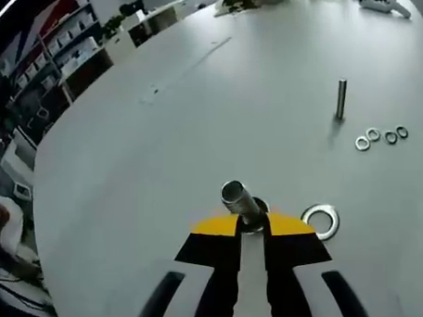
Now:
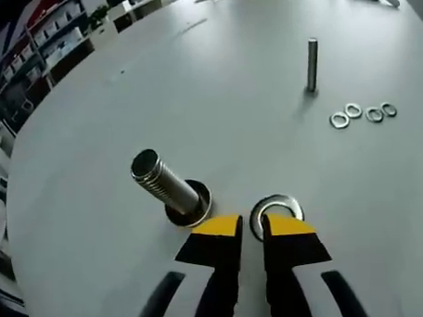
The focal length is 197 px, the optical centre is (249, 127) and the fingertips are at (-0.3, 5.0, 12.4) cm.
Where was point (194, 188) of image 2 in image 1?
[257, 204]
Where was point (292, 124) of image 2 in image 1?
[324, 148]
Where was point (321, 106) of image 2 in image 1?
[347, 130]
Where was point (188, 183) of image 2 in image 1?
[255, 200]
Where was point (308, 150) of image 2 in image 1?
[339, 169]
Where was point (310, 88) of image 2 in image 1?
[338, 116]
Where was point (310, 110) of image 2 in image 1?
[338, 135]
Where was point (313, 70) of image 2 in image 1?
[341, 103]
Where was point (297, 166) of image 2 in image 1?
[331, 182]
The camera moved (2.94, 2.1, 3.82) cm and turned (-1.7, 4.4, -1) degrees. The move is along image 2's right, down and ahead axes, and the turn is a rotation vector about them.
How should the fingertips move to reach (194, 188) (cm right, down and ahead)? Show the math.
In image 1: (257, 204)
Lens distortion: small
Corrected for the turn = (257, 204) rotated by (1.7, -4.4, 1) degrees = (241, 197)
Shift in x = 241 − 194 = 47 px
Pixels from centre = 241 − 249 = -8 px
Depth = (focal length × move right − pixels from centre × move ahead) ÷ shift = (197 × 2.94 − (-8) × 3.82) ÷ 47 = (579.18 − (-30.56)) ÷ 47 = 609.74 ÷ 47 = 13.0 cm
Right of the camera ≈ -3.9 cm
Down from the camera ≈ 4.3 cm
Offset = (right, down, depth) − fingertips = (-3.9, 4.3, 13.0) − (-0.3, 5.0, 12.4) = (-3.6, -0.7, 0.6) cm
Between the fingers? maybe
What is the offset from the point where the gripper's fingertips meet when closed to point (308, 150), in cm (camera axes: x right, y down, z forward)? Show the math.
In image 1: (339, 169)
Lens distortion: too large to triangulate
Depth by eye ≈ 15.4 cm
Right of the camera ≈ 4.8 cm
Down from the camera ≈ 1.9 cm
Offset = (right, down, depth) − fingertips = (4.8, 1.9, 15.4) − (-0.3, 5.0, 12.4) = (5.1, -3.1, 3.0) cm
Between the fingers? no
